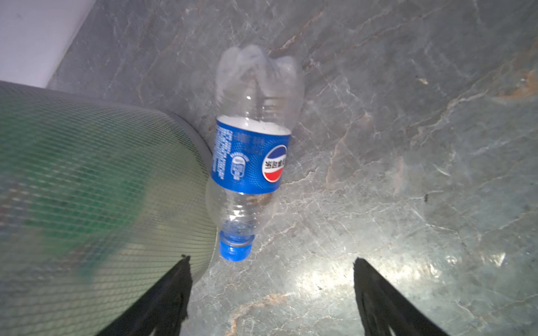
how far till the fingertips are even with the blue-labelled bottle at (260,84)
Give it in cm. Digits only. 6.5
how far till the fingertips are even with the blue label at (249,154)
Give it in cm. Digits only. 5.1
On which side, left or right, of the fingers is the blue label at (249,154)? left
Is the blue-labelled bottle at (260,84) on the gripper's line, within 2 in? no
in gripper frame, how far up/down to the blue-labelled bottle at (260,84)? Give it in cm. 7.5 up
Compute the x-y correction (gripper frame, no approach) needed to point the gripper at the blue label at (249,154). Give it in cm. 1.3 left, 3.5 up
